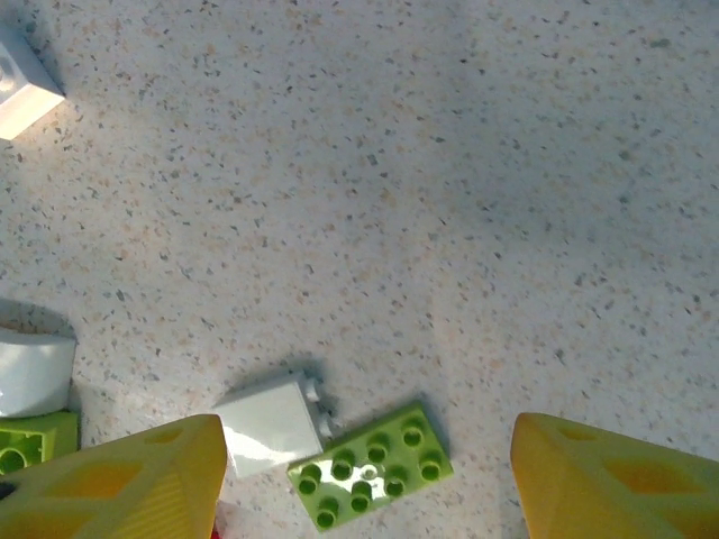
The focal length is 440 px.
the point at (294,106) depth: 0.180 meters
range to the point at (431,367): 0.186 meters
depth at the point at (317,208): 0.183 meters
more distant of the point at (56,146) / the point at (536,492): the point at (56,146)
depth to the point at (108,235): 0.189 meters
